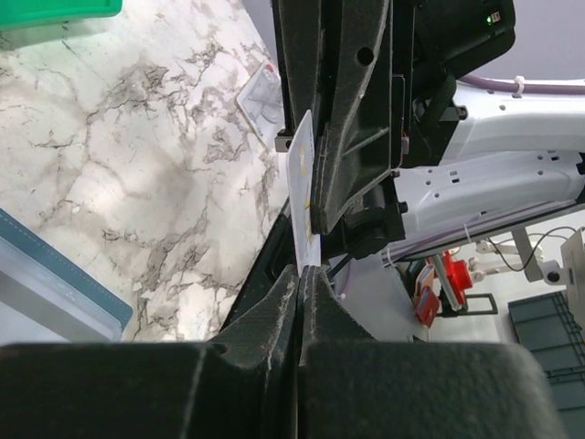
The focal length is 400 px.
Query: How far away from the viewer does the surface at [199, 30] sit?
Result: The depth is 0.492 m.
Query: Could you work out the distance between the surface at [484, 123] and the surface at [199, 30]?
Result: ~0.356 m
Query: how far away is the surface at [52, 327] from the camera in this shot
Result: Estimated at 0.224 m.
